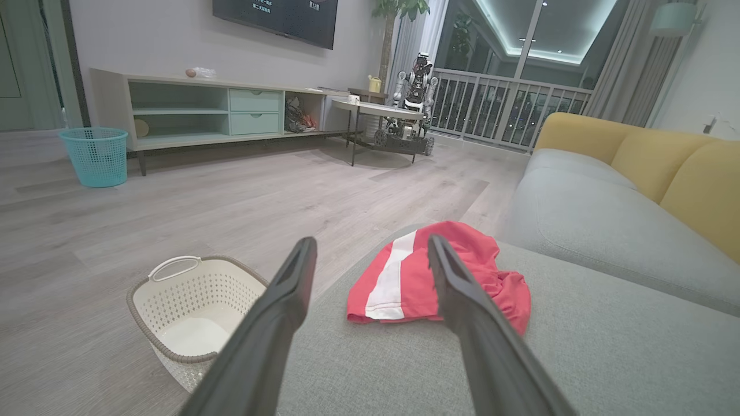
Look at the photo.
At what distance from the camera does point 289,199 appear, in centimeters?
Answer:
It's about 153.4 cm away.
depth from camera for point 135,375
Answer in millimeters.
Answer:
Estimated at 589 mm.
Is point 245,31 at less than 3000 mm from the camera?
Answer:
Yep.
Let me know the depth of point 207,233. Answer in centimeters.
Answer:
About 111.2 cm.
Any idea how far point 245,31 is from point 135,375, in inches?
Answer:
roughly 90.1 in
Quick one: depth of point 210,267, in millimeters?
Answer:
I'd estimate 737 mm.
